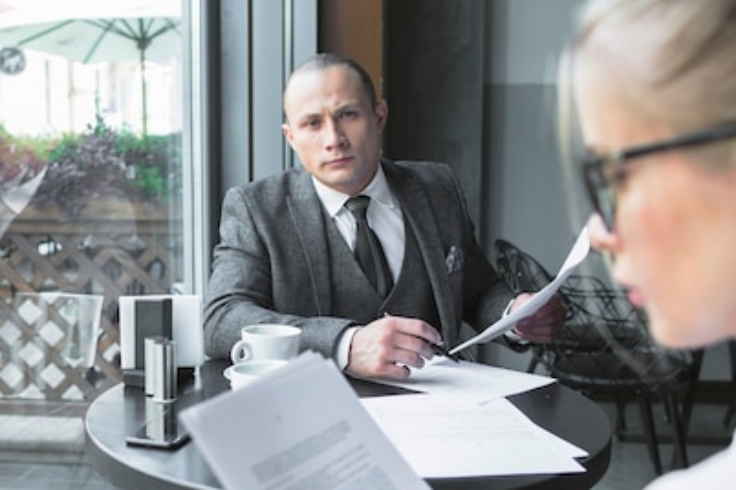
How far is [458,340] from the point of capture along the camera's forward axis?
199 centimetres

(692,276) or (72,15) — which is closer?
(692,276)

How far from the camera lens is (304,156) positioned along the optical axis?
1957 millimetres

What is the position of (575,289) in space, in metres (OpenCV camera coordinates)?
(0.92, 0.20, 3.90)

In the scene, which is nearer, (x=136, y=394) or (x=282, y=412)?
(x=282, y=412)

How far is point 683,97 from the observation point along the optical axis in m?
0.55

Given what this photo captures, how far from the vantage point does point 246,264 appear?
185 cm

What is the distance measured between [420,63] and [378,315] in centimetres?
244

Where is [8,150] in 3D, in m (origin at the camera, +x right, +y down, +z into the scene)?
(-0.62, -0.16, 1.58)

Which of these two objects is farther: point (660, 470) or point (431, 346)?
point (660, 470)

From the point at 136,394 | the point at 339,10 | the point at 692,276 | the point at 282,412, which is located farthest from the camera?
the point at 339,10

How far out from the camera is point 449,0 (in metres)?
4.14

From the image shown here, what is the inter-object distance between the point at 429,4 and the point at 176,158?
228 cm

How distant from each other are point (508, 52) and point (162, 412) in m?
3.44

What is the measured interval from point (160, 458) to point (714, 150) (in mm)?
848

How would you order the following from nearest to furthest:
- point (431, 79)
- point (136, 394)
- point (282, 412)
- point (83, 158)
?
point (282, 412), point (136, 394), point (83, 158), point (431, 79)

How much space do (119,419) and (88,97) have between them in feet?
2.51

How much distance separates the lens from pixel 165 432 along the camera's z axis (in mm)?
1250

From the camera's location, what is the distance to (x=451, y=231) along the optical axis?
2065 millimetres

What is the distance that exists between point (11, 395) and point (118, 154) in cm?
57

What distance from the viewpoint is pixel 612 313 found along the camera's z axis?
3876 mm

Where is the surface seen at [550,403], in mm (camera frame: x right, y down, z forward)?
(289, 252, 1396)

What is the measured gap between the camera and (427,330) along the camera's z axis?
59.7 inches
